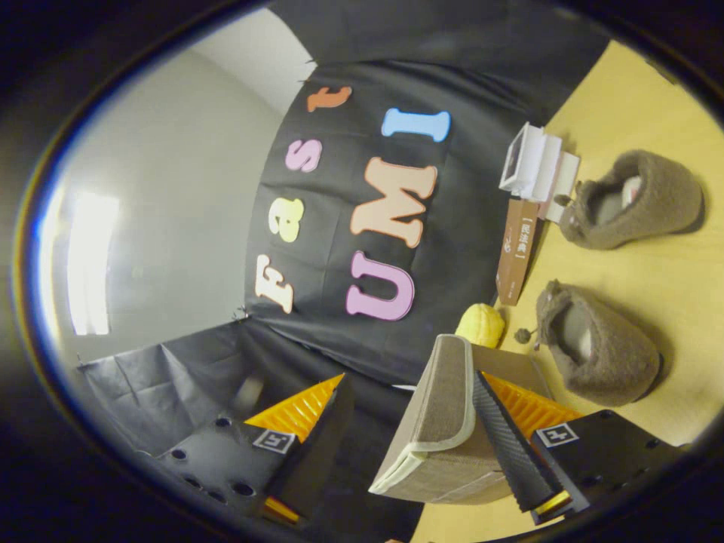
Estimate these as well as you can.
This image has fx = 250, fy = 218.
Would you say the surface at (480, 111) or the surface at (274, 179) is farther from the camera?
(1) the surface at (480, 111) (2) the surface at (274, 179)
(2) the surface at (274, 179)
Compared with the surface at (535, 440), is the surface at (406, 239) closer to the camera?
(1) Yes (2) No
(2) No
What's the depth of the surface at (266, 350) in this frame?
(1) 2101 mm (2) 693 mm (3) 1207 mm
(3) 1207 mm
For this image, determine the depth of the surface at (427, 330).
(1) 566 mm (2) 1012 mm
(2) 1012 mm
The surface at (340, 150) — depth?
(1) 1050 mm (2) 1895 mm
(1) 1050 mm
